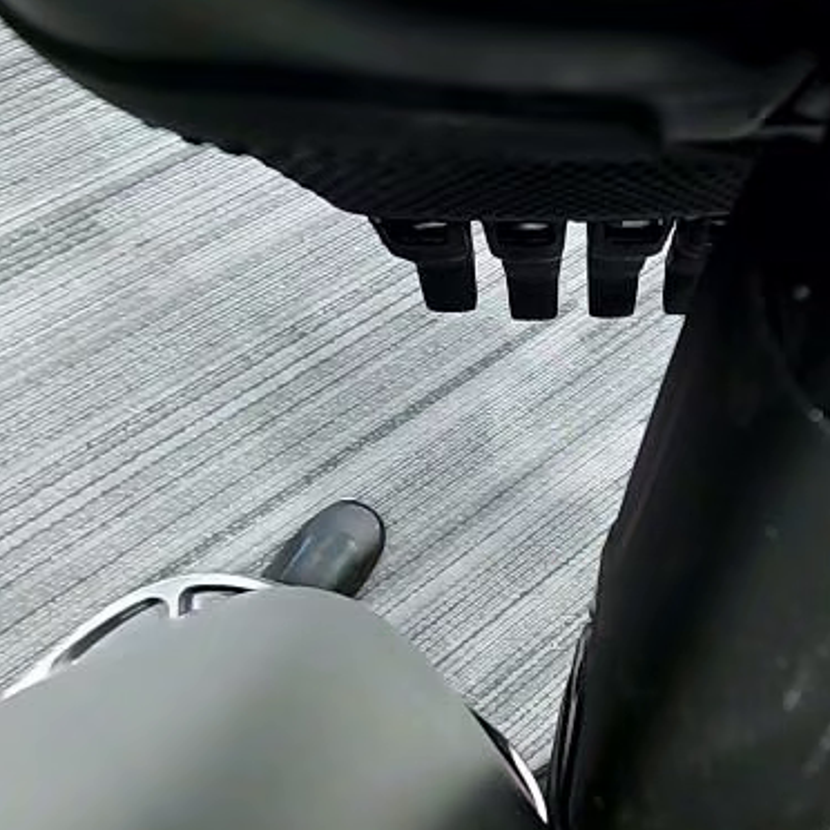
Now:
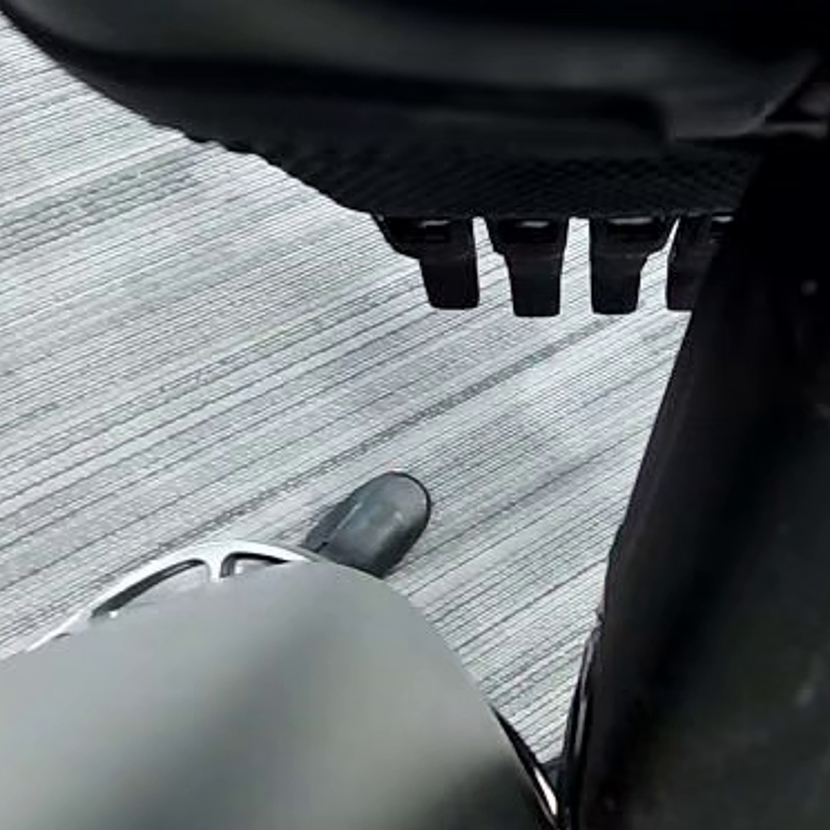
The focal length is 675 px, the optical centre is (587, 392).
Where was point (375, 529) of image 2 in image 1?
[329, 562]
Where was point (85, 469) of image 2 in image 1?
[16, 537]
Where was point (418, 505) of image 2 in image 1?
[371, 532]
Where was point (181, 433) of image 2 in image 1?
[114, 488]
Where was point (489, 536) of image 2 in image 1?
[449, 553]
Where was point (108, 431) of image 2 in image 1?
[36, 495]
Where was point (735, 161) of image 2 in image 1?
on the gripper
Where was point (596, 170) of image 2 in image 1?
on the gripper
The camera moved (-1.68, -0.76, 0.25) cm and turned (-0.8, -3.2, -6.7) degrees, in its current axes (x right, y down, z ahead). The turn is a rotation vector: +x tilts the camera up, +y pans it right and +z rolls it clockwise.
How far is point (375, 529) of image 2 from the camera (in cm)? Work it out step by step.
Match in image 1: (329, 562)
Lens distortion: small
With the camera's turn undone = (329, 562) rotated by (0.8, 3.2, 6.7) degrees = (355, 520)
Parallax in x = 355 - 375 = -20 px
Pixels from centre = 355 - 587 = -232 px
Depth = (focal length * move right - pixels from centre * move ahead) / parallax = (675 * (-1.68) - (-232) * 0.25) / (-20) = (-1134 - (-58)) / (-20) = -1076 / (-20) = 53.8 cm
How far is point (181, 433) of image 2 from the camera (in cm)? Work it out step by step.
Match in image 1: (114, 488)
Lens distortion: small
With the camera's turn undone = (114, 488) rotated by (0.8, 3.2, 6.7) degrees = (162, 424)
Parallax in x = 162 - 181 = -19 px
Pixels from centre = 162 - 587 = -425 px
Depth = (focal length * move right - pixels from centre * move ahead) / parallax = (675 * (-1.68) - (-425) * 0.25) / (-19) = (-1134 - (-106.25)) / (-19) = -1027.75 / (-19) = 54.1 cm
